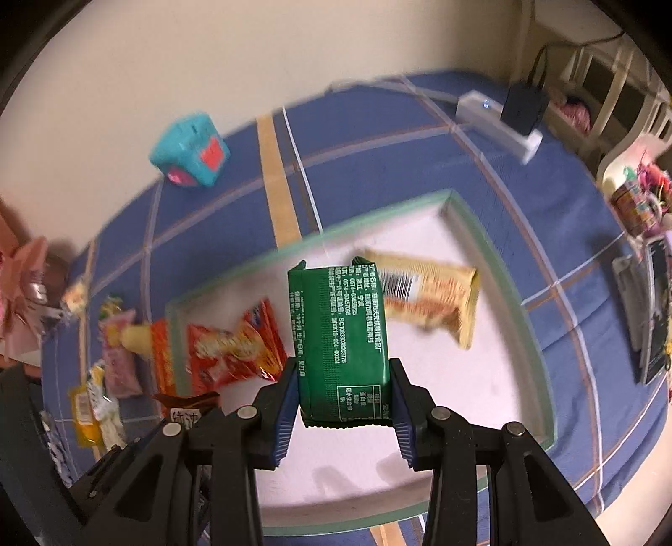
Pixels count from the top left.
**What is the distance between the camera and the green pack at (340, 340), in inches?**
~4.1 inches

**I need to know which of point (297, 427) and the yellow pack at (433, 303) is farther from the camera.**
point (297, 427)

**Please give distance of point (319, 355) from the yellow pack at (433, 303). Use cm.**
~9.2 centimetres

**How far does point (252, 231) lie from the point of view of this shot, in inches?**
~10.0 inches

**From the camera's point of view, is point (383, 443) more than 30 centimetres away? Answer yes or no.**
no

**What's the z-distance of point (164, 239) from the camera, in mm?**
~283 millimetres

